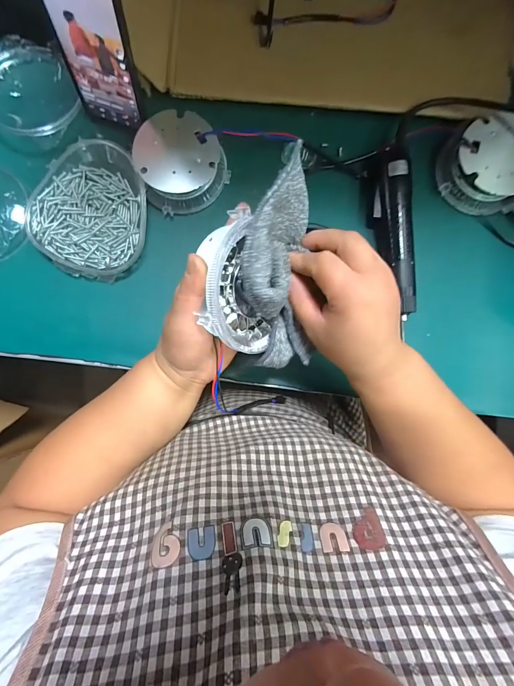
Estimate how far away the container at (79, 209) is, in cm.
37.2
